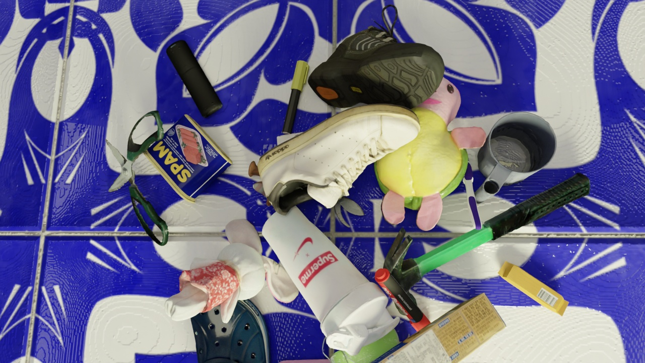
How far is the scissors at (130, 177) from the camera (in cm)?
72.8
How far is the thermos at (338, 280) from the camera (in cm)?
64.0
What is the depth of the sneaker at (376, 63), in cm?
67.9
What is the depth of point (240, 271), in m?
0.608
